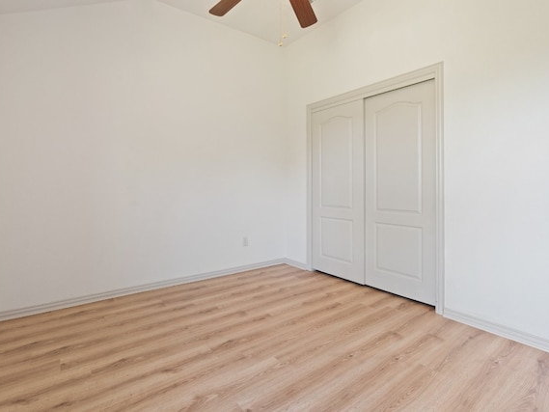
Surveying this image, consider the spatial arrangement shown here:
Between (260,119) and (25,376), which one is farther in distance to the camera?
(260,119)

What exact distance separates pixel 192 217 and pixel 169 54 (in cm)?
179

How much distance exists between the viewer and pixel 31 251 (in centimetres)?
251

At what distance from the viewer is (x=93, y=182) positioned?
277 cm

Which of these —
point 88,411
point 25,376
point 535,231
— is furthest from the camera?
point 535,231

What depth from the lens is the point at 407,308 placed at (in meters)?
2.64

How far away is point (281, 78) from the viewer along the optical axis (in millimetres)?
4069

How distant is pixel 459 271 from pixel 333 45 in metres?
2.65

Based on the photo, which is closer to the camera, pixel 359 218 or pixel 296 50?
pixel 359 218

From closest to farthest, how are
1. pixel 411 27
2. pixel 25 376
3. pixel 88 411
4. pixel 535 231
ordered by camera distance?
pixel 88 411
pixel 25 376
pixel 535 231
pixel 411 27

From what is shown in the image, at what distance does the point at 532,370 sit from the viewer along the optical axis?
1.76 m

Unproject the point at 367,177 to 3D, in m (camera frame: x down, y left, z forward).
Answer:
(-0.30, -0.96, 3.13)

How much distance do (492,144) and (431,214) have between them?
698mm

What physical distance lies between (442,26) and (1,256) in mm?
4068

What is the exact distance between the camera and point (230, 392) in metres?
1.56

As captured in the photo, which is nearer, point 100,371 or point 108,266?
point 100,371

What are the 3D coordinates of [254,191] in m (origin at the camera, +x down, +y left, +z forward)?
(-0.19, 0.27, 3.87)

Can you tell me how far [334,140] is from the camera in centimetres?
347

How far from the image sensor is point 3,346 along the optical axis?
2.00m

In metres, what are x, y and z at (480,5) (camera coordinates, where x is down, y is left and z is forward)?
(-1.47, -1.51, 2.22)

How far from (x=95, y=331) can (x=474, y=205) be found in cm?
305

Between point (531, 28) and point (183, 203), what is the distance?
10.5ft

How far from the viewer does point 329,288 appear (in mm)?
3166
